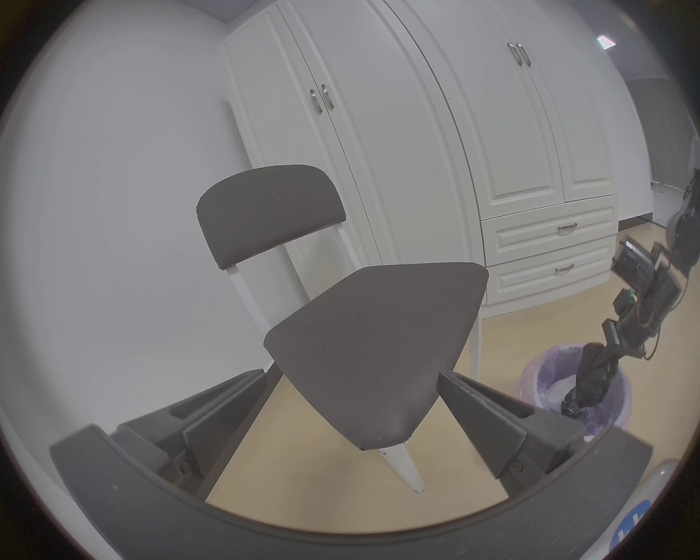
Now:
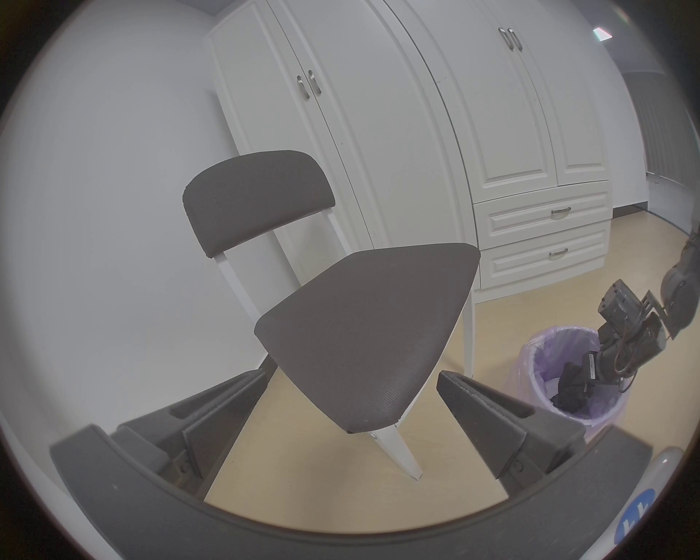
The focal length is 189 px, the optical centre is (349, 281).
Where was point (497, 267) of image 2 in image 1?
[504, 282]
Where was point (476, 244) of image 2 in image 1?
[483, 262]
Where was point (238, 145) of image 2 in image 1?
[251, 157]
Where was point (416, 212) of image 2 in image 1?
[425, 228]
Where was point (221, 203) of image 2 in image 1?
[235, 216]
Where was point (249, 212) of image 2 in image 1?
[262, 226]
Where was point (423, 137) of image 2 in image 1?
[433, 154]
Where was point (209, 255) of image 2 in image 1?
[221, 267]
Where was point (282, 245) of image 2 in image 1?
[292, 258]
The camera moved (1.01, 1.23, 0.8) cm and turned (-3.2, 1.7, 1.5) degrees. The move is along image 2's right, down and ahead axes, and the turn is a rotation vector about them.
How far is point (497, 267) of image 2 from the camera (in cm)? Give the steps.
Match in image 1: (504, 282)
Lens distortion: too large to triangulate
Estimated depth ≈ 65.5 cm
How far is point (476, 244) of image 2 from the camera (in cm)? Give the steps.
Match in image 1: (483, 262)
Lens distortion: too large to triangulate
Estimated depth ≈ 63.7 cm
